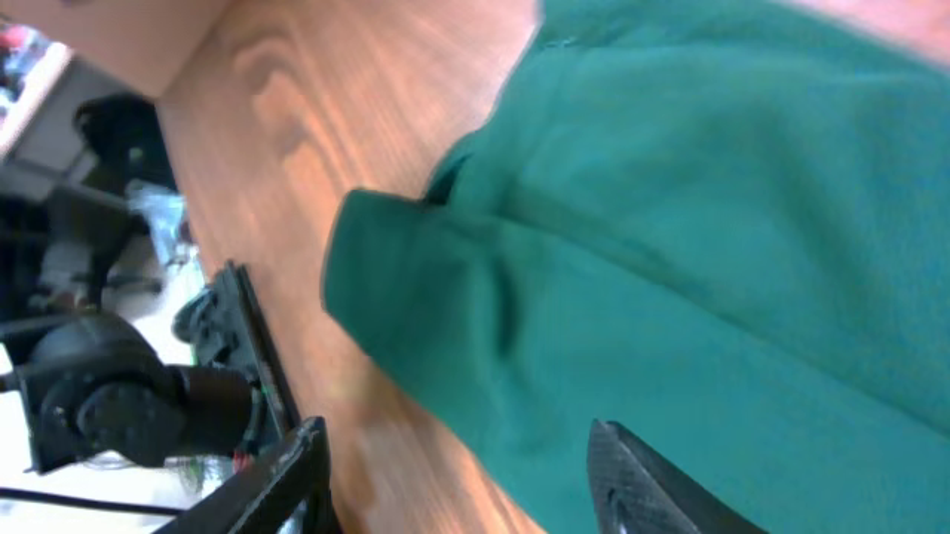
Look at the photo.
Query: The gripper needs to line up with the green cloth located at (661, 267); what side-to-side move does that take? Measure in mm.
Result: 100 mm right
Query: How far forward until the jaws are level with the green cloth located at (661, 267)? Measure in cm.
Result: around 16 cm
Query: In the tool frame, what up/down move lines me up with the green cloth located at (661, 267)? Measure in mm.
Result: 35 mm down
